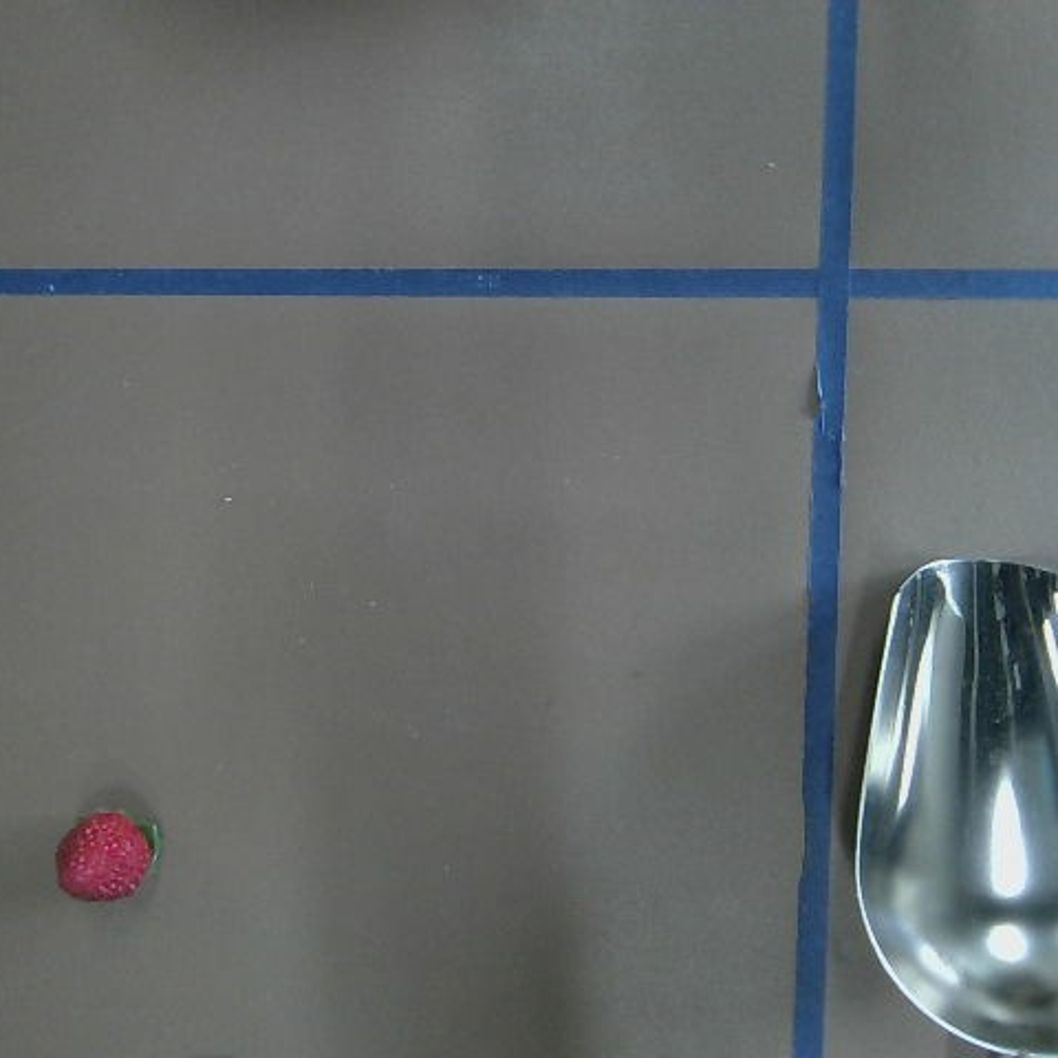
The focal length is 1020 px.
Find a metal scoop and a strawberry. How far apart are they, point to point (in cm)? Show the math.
Metal scoop: at (1012, 821), depth ≈ 32.3 cm
Strawberry: at (104, 858), depth ≈ 35.2 cm
Difference in the image plane ≈ 29.9 cm
Depth difference = 35.2 - 32.3 = 2.9 cm
Total distance = √(difference in the image plane² + depth difference²) = √(29.9² + 2.9²) = 30.0 cm
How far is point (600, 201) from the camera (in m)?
0.362
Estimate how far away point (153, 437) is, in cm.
38.2
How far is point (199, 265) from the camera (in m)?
0.381
